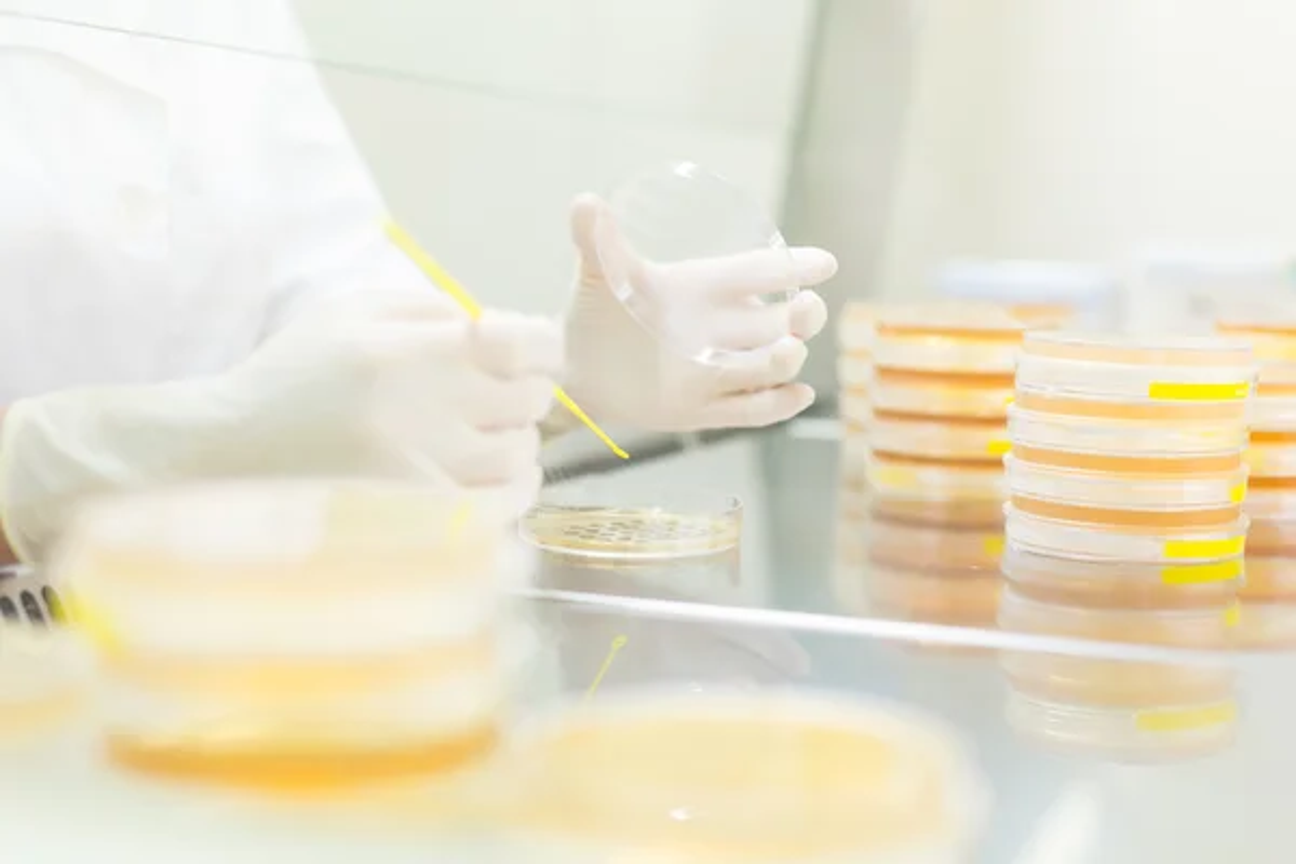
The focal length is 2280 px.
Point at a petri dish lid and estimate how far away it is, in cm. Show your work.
Position in the image: (679, 240)
Edge pixels: (631, 178), (759, 357)
Apparent span = sqrt((759 - 631)**2 + (357 - 178)**2) = 220 px
Physical span ~ 8.3 cm
Depth = focal length * physical span / apparent span = 2280 * 8.3 / 220 = 86.0 cm
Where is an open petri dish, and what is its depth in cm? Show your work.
Position in the image: (633, 523)
Edge pixels: (521, 523), (741, 525)
Apparent span = sqrt((741 - 521)**2 + (525 - 523)**2) = 220 px
Physical span ~ 8.9 cm
Depth = focal length * physical span / apparent span = 2280 * 8.9 / 220 = 92.2 cm
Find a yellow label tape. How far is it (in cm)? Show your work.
Position in the image: (1197, 392)
Edge pixels: (1148, 392), (1249, 392)
Apparent span = 1249 - 1148 = 101 px
Physical span ~ 3.9 cm
Depth = focal length * physical span / apparent span = 2280 * 3.9 / 101 = 88.0 cm
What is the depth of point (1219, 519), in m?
0.889
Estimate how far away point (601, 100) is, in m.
1.196
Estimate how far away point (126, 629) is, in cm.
61.0
